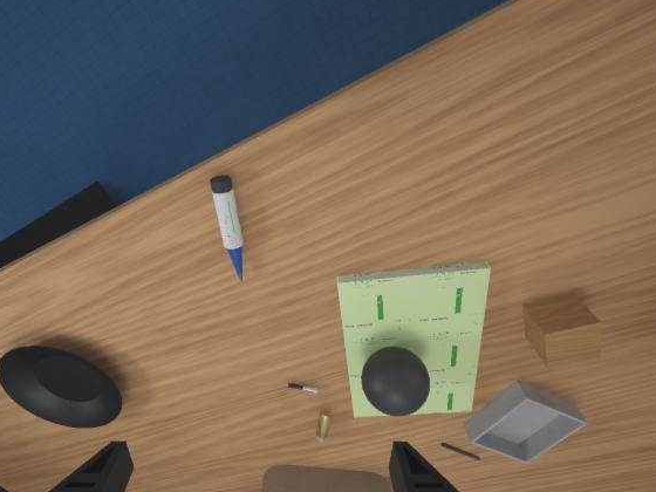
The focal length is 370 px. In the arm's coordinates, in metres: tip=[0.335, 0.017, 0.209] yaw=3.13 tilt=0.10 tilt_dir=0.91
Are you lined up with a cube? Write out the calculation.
Cube: at (562, 329)
Where the gripper would land: (300, 184)
Gap right in the picture ~ 0.227 m
Gap up in the picture ~ -0.106 m
Picture right, in the arm's axes = (cos(yaw), sin(yaw)) = (cos(3.13), sin(3.13)) = (-1.000, 0.012)
Picture up, in the arm's axes = (-sin(yaw), cos(yaw)) = (-0.012, -1.000)
Move = gap right * picture right + gap up * picture up = 0.227 * (-1.000, 0.012) + (-0.106) * (-0.012, -1.000) = (-0.226, 0.109) m
New position = tip + move = (0.335, 0.017) + (-0.226, 0.109) = (0.109, 0.126) m
Length of the move = sqrt((-0.226)**2 + 0.109**2) = 0.251 m
Lined up (within 0.02 m)? 0.251 >= 0.02, so no
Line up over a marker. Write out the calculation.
Marker: at (229, 219)
Where the gripper would land: (300, 184)
Gap right in the picture ~ -0.058 m
Gap up in the picture ~ -0.026 m
Picture right, in the arm's axes = (cos(yaw), sin(yaw)) = (cos(3.13), sin(3.13)) = (-1.000, 0.012)
Picture up, in the arm's axes = (-sin(yaw), cos(yaw)) = (-0.012, -1.000)
Move = gap right * picture right + gap up * picture up = -0.058 * (-1.000, 0.012) + (-0.026) * (-0.012, -1.000) = (0.058, 0.025) m
New position = tip + move = (0.335, 0.017) + (0.058, 0.025) = (0.393, 0.042) m
Length of the move = sqrt(0.058**2 + 0.025**2) = 0.063 m
Already lined up (within 0.02 m)? 0.063 >= 0.02, so no
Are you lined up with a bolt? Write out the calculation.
Bolt: at (303, 388)
Where the gripper would land: (300, 184)
Gap right in the picture ~ 0.008 m
Gap up in the picture ~ -0.241 m
Picture right, in the arm's axes = (cos(yaw), sin(yaw)) = (cos(3.13), sin(3.13)) = (-1.000, 0.012)
Picture up, in the arm's axes = (-sin(yaw), cos(yaw)) = (-0.012, -1.000)
Move = gap right * picture right + gap up * picture up = 0.008 * (-1.000, 0.012) + (-0.241) * (-0.012, -1.000) = (-0.005, 0.241) m
New position = tip + move = (0.335, 0.017) + (-0.005, 0.241) = (0.330, 0.258) m
Length of the move = sqrt((-0.005)**2 + 0.241**2) = 0.241 m
Lined up (within 0.02 m)? 0.241 >= 0.02, so no
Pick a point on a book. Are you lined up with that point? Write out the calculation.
Book: at (418, 323)
Where the gripper would land: (300, 184)
Gap right in the picture ~ 0.118 m
Gap up in the picture ~ -0.133 m
Picture right, in the arm's axes = (cos(yaw), sin(yaw)) = (cos(3.13), sin(3.13)) = (-1.000, 0.012)
Picture up, in the arm's axes = (-sin(yaw), cos(yaw)) = (-0.012, -1.000)
Move = gap right * picture right + gap up * picture up = 0.118 * (-1.000, 0.012) + (-0.133) * (-0.012, -1.000) = (-0.116, 0.134) m
New position = tip + move = (0.335, 0.017) + (-0.116, 0.134) = (0.219, 0.151) m
Length of the move = sqrt((-0.116)**2 + 0.134**2) = 0.177 m
Lined up (within 0.02 m)? 0.177 >= 0.02, so no
